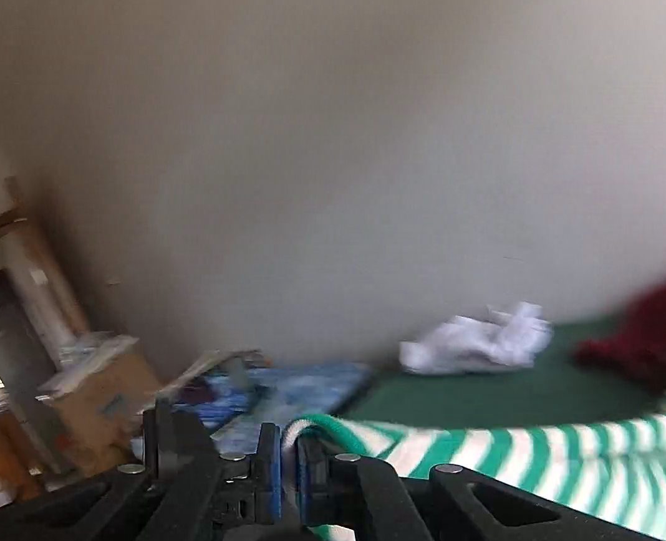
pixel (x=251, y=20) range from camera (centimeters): 83.5
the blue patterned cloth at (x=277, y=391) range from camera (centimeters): 106.1
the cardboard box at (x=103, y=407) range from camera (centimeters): 132.6
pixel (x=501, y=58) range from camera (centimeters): 61.5
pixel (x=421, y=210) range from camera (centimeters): 83.3
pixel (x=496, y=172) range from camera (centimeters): 71.4
